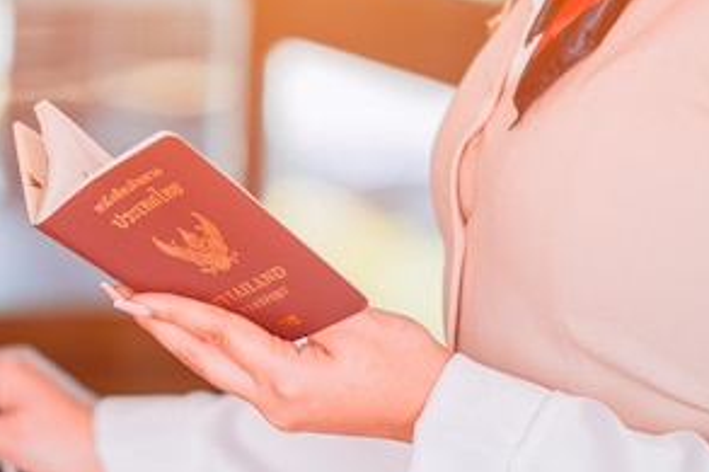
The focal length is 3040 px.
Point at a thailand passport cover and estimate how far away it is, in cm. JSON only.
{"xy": [175, 226], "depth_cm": 119.5}
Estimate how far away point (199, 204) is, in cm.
118.2
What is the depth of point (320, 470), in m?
1.49
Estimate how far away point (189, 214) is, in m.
1.19
